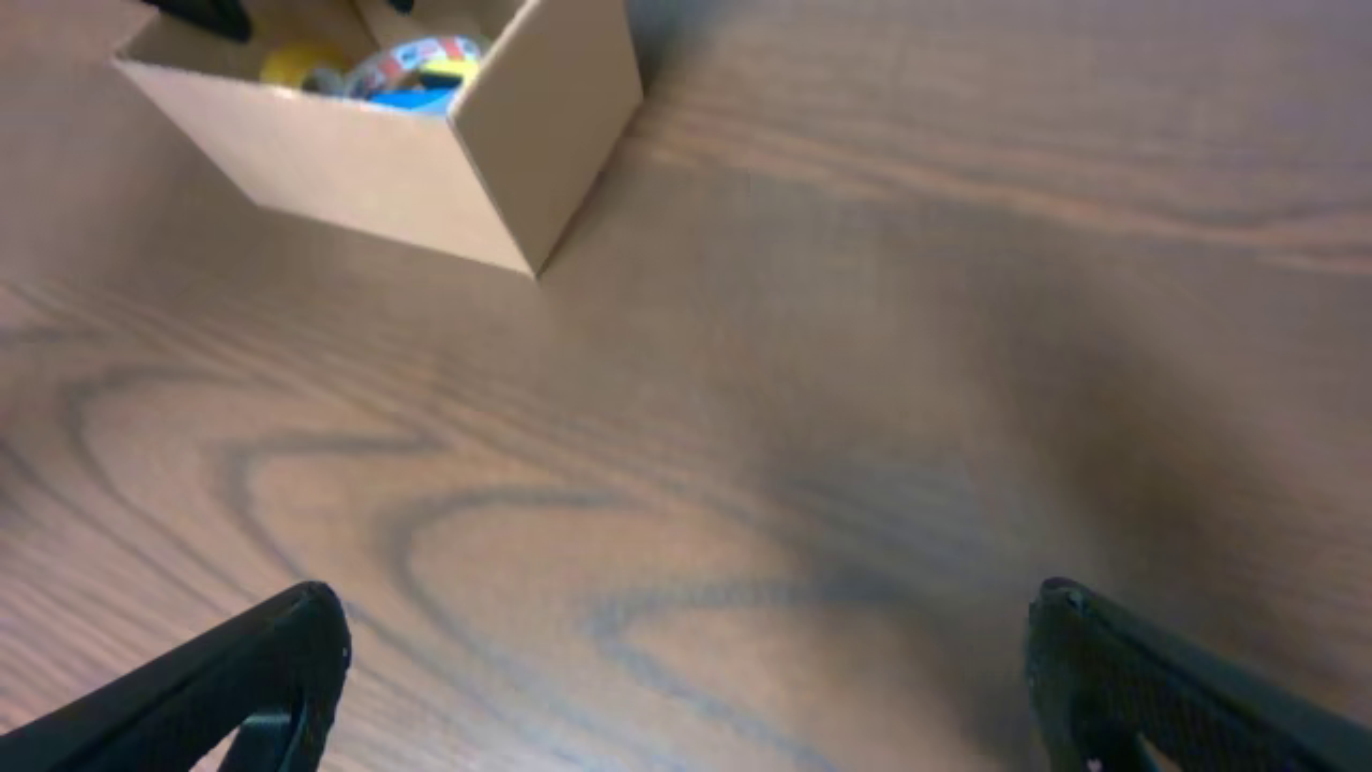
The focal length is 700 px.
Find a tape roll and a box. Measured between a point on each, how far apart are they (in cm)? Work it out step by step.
Tape roll: pixel (389, 73), depth ≈ 39.6 cm
Box: pixel (464, 183), depth ≈ 28.8 cm
Offset across the image ≈ 12.2 cm
Depth offset = 39.6 − 28.8 = 10.8 cm
Distance = √(offset across the image² + depth offset²) = √(12.2² + 10.8²) = 16.3 cm
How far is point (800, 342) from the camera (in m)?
0.302
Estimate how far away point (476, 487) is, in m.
0.291
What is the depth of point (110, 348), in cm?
36.0
